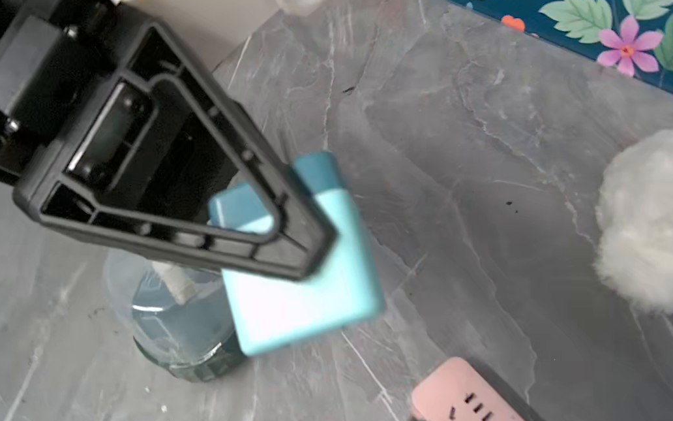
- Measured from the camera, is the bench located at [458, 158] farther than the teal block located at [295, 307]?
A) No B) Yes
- B)
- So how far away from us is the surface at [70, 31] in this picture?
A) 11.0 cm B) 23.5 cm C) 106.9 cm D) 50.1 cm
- A)
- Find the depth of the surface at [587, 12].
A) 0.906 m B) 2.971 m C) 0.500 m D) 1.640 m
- C)
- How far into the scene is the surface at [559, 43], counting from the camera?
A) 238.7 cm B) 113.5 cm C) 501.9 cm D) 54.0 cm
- D)
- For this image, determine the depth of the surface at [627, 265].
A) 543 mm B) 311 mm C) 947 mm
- B)
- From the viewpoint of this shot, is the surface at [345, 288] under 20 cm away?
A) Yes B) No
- A)
